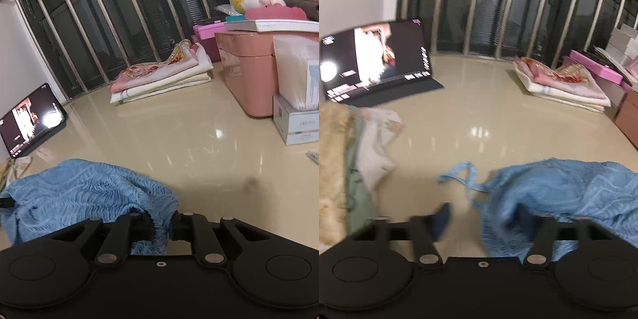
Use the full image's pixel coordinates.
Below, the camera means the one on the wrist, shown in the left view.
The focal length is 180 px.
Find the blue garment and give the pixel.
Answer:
(77, 188)

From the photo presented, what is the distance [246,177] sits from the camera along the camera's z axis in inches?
7.24

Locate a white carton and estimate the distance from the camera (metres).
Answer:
(297, 125), 0.166 metres

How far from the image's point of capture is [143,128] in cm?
33.9

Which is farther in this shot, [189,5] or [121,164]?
[189,5]

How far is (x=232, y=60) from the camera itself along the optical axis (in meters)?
0.25

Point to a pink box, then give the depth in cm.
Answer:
(249, 73), 20.5 cm

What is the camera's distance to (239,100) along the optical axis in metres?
0.28

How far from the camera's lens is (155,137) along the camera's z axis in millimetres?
300

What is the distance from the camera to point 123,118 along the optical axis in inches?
16.02

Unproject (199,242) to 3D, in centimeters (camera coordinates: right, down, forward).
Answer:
(1.6, 3.3, 6.6)

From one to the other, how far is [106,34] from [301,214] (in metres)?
0.86

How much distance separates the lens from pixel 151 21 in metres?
0.61

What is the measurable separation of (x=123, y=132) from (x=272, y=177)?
275mm

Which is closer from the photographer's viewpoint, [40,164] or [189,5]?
[40,164]

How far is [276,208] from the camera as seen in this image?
0.14 meters

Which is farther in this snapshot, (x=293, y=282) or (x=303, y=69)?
(x=303, y=69)

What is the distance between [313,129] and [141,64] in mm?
523

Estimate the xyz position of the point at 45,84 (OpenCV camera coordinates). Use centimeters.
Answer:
(-43.9, -29.0, 56.2)

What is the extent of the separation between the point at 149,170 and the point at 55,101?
55.1 cm
